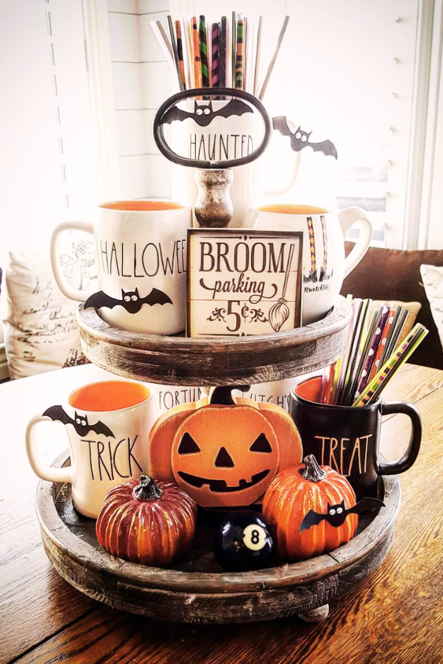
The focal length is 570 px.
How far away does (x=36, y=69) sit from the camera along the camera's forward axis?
94.0 inches

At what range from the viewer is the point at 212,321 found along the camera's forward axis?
1.95 feet

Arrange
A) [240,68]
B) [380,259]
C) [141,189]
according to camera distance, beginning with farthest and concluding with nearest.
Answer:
[141,189] > [380,259] > [240,68]

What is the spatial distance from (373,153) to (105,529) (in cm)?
206

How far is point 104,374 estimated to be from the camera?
52.2 inches

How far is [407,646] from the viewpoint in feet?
1.70

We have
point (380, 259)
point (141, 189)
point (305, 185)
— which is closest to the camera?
point (380, 259)

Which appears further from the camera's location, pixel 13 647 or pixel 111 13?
pixel 111 13

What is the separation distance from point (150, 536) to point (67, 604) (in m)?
0.11

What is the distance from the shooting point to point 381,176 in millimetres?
2291

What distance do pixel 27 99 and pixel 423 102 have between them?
62.4 inches

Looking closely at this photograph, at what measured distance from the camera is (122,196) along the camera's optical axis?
9.66 feet

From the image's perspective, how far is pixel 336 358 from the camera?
620 millimetres

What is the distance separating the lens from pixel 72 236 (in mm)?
2557

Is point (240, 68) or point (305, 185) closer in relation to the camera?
point (240, 68)

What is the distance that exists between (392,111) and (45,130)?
4.77ft

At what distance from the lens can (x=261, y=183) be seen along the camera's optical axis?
0.73 meters

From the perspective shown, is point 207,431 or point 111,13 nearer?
point 207,431

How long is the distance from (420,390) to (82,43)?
227cm

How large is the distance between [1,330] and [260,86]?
2.02m

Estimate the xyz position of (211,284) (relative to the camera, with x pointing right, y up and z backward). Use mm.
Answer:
(-11, 50, -595)

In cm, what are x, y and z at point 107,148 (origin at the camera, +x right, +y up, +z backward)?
(-56, 90, -279)

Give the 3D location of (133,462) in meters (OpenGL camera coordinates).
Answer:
(-0.11, -0.16, -0.68)
